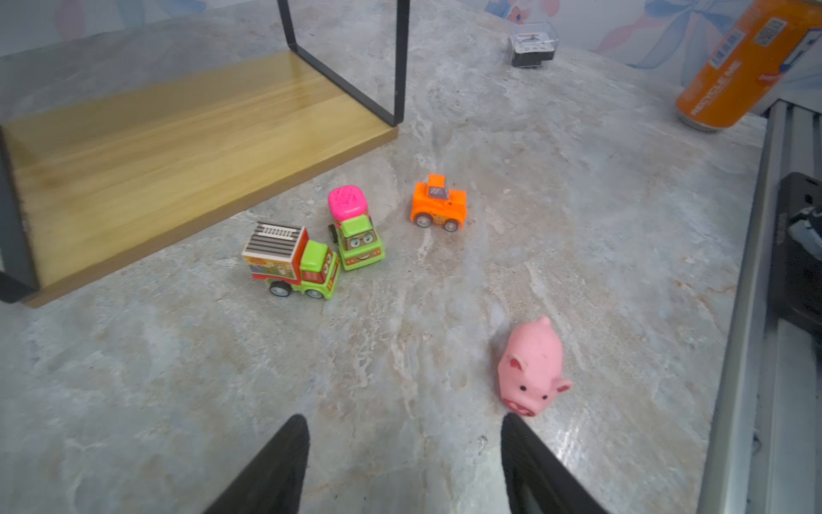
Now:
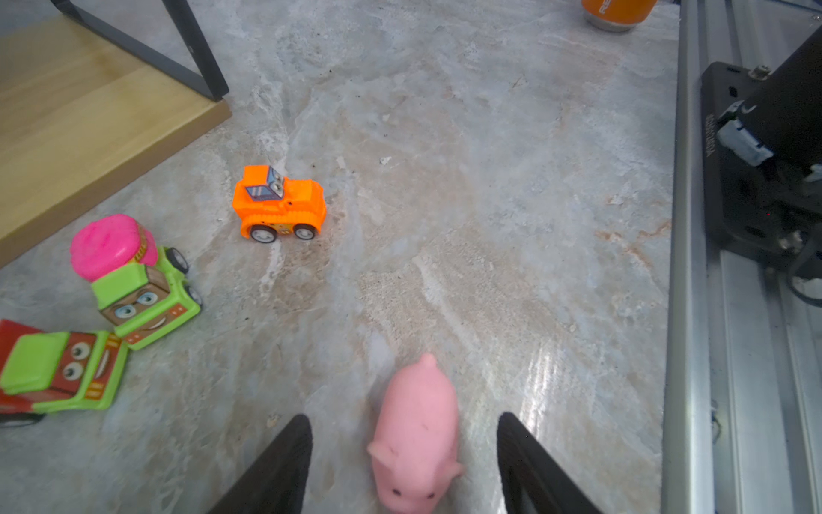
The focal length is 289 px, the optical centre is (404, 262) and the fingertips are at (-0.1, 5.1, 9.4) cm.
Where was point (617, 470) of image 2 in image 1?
[671, 440]
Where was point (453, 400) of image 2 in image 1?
[561, 350]
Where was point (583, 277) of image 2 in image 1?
[656, 308]
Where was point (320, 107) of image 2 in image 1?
[459, 144]
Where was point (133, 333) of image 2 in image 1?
[351, 258]
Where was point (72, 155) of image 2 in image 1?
[303, 143]
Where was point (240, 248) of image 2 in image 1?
[404, 226]
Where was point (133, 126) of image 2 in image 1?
[339, 132]
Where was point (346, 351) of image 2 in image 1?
[475, 309]
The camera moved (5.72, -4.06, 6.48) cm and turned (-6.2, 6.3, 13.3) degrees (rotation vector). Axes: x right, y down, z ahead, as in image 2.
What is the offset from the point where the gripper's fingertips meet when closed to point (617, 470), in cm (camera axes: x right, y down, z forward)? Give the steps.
Same point in image 1: (671, 440)
Lens distortion: small
Without the rotation = (671, 440) rotated by (6.2, -6.3, -13.3) degrees = (633, 333)
Disparity in y = 333 − 470 = -137 px
Pixels from centre = 333 − 262 = 71 px
Depth = (focal length × move down − pixels from centre × move ahead) ÷ disparity = (289 × (-4.06) − 71 × 6.48) ÷ (-137) = (-1173.34 − 460.08) ÷ (-137) = -1633.42 ÷ (-137) = 11.9 cm
Right of the camera ≈ 8.8 cm
Down from the camera ≈ 8.0 cm
Offset = (right, down, depth) − fingertips = (8.8, 8.0, 11.9) − (-0.1, 5.1, 9.4) = (8.9, 2.9, 2.5) cm
Between the fingers? no
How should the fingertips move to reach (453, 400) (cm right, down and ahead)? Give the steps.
Same point in image 1: (561, 350)
Lens distortion: small
Without the rotation = (561, 350) rotated by (6.2, -6.3, -13.3) degrees = (531, 282)
Disparity in y = 282 − 400 = -118 px
Pixels from centre = 282 − 262 = 20 px
Depth = (focal length × move down − pixels from centre × move ahead) ÷ disparity = (289 × (-4.06) − 20 × 6.48) ÷ (-118) = (-1173.34 − 129.6) ÷ (-118) = -1302.94 ÷ (-118) = 11.0 cm
Right of the camera ≈ 1.9 cm
Down from the camera ≈ 4.9 cm
Offset = (right, down, depth) − fingertips = (1.9, 4.9, 11.0) − (-0.1, 5.1, 9.4) = (2.0, -0.2, 1.6) cm
Between the fingers? maybe
